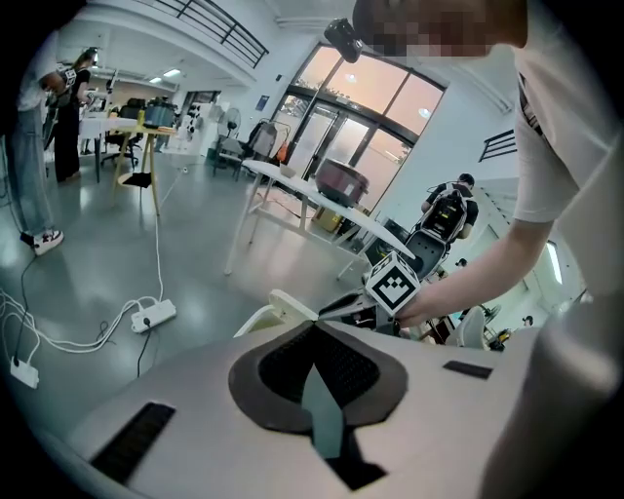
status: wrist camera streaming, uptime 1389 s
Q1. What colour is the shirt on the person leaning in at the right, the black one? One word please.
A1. White

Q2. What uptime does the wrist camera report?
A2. The wrist camera reports an uptime of 1389 s.

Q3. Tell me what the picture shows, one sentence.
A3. A fisheye view past a gripper's dark jaws shows a person reaching in from the right near a cube with a black-and-white marker, in a large room with tables and other people.

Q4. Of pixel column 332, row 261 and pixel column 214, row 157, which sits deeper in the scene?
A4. Pixel column 214, row 157.

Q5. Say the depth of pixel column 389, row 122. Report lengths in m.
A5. 2.43 metres.

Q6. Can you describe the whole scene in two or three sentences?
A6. It's a bright indoor workspace with a smooth grey-green floor, tall windows and doors at the back, and railings higher up. A person in a white T-shirt is close by on the right, next to a black-and-white marker cube, while other people stand further back. White tables stand around the room, and power strips and cables lie on the floor at the left.

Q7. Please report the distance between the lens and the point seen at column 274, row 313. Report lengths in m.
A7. 0.46 metres.

